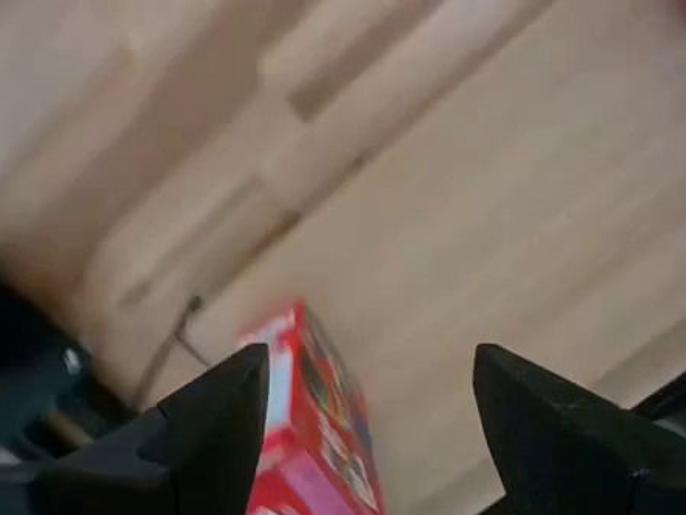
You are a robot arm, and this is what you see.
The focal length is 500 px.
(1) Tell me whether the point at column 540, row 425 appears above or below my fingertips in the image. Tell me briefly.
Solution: The point at column 540, row 425 appears below the fingertips in the image.
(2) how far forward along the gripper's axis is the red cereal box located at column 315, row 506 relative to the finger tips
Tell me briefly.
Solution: Roughly 4 cm ahead of the tips.
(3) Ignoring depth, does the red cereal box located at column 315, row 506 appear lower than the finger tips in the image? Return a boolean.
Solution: True.
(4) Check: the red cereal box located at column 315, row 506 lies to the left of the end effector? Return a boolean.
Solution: True
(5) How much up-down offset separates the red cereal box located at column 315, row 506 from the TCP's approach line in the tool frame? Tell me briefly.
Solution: A correction of 8 cm down.
